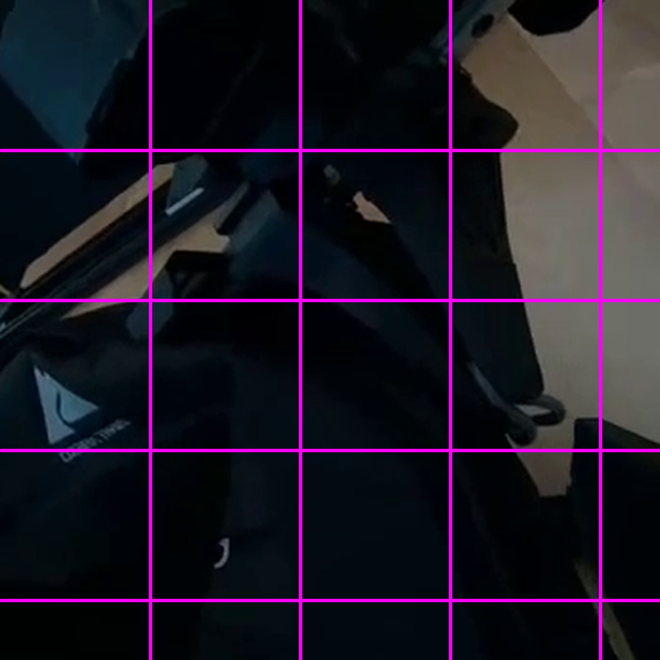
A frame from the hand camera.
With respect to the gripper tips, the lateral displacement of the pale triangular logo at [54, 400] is 11.5 cm to the left.
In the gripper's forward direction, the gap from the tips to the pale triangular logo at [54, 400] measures 11.6 cm.
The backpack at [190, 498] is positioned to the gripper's left.
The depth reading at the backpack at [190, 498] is 8.1 cm.
